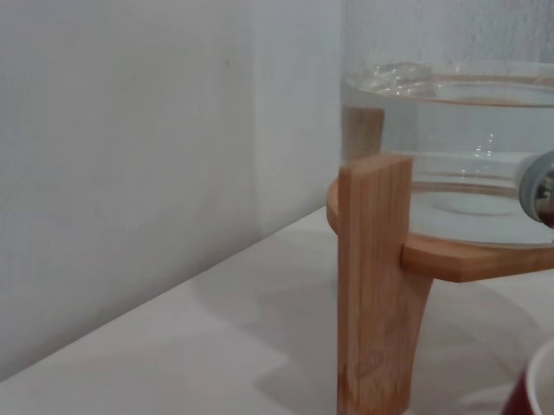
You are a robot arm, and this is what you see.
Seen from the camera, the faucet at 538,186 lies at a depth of 0.219 m.
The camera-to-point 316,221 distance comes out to 0.511 m.
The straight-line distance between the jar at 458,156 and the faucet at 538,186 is 0.035 m.
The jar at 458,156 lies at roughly 0.236 m from the camera.
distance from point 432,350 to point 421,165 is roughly 0.136 m
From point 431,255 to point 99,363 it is 0.207 m.
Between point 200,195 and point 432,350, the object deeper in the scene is point 200,195.
